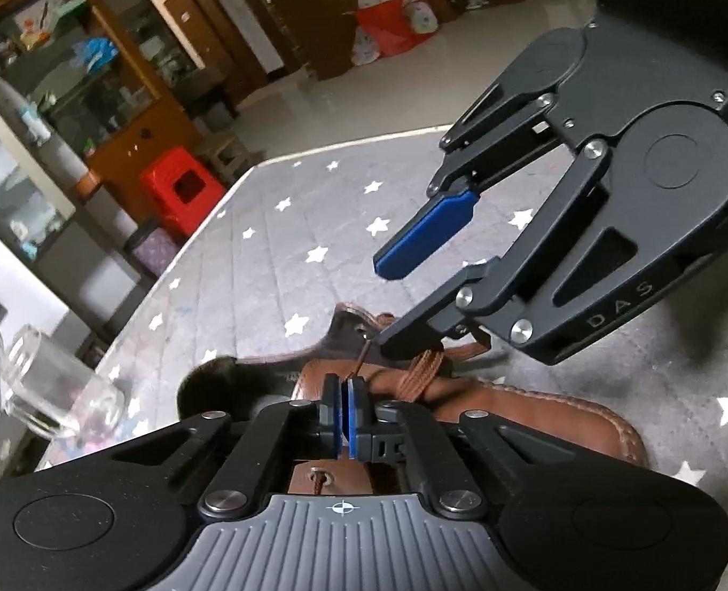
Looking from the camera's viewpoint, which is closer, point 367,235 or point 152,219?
point 367,235

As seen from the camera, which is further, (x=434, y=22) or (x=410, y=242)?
(x=434, y=22)

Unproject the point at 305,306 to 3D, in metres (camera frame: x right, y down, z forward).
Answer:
(-0.051, 0.009, 0.348)

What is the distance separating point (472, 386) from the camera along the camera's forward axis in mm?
179

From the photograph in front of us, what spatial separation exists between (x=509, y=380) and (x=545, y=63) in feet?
0.57

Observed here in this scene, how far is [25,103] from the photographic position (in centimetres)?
131.4

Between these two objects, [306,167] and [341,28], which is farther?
[341,28]

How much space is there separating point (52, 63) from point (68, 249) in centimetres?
119.0

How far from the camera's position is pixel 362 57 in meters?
3.29

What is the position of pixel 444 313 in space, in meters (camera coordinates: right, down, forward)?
(0.028, 0.006, 0.137)

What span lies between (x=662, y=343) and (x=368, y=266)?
242 mm

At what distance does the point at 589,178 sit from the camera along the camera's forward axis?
9.6 cm

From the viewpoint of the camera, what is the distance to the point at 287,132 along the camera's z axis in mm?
2812

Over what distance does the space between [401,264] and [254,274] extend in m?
0.27

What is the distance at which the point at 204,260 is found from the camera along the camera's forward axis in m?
0.50

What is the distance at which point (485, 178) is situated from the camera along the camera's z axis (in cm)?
16.2

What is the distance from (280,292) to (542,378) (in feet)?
0.83

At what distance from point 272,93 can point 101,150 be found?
9.357ft

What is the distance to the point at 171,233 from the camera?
6.688 ft

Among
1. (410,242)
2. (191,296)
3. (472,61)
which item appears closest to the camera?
(410,242)

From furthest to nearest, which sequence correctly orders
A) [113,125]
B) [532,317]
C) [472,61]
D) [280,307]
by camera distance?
[472,61], [113,125], [280,307], [532,317]

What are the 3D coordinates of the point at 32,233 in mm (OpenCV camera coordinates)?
(-1528, -284, 1357)

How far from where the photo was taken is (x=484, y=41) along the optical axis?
8.268 feet
